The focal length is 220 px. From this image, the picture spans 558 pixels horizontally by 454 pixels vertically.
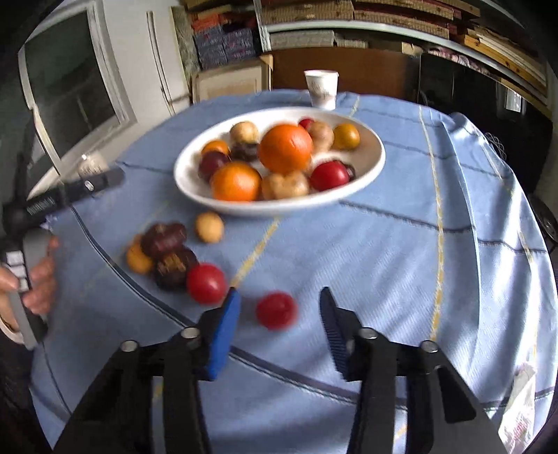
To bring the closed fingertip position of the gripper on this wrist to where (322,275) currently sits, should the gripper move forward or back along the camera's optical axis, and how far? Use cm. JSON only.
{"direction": "forward", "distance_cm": 3.5}

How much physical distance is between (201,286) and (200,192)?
4.82 inches

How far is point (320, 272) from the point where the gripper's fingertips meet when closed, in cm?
4.8

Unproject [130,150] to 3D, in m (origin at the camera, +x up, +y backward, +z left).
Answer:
(0.226, -0.422, 0.386)

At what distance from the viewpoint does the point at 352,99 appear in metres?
0.43

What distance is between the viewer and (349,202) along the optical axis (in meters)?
0.21

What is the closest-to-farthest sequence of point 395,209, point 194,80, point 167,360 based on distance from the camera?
point 167,360 < point 395,209 < point 194,80

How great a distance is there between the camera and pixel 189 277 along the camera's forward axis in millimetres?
149

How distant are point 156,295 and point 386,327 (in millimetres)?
193

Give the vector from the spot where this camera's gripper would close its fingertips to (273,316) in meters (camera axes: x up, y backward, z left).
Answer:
(-0.014, -0.002, 0.006)

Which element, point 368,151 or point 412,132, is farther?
point 412,132

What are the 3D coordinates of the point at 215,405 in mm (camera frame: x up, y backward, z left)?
(-111, -106, 43)

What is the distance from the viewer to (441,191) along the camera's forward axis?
0.672 feet

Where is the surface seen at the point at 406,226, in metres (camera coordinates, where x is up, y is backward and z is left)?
(0.011, -0.182, -0.121)

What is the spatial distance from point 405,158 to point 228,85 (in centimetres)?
138.4

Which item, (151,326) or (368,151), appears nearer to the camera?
(151,326)

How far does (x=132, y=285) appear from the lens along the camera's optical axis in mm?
176

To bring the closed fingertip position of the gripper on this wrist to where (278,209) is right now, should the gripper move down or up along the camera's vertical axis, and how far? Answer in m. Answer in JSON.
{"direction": "up", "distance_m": 0.059}

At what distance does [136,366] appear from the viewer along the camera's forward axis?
0.169ft

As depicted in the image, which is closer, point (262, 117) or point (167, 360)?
point (167, 360)

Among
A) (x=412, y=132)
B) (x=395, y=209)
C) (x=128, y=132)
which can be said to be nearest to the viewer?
(x=395, y=209)

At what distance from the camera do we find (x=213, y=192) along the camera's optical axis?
189mm

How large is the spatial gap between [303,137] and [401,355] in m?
0.16

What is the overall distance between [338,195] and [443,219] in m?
0.13

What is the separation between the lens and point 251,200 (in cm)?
19.0

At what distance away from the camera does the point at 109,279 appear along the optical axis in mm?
184

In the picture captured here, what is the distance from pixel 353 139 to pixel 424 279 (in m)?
0.19
